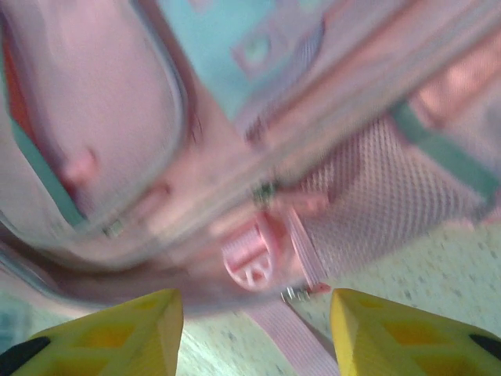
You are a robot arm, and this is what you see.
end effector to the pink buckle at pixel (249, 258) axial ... 66 mm
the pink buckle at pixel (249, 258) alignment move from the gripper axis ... left 3 mm, then down 36 mm
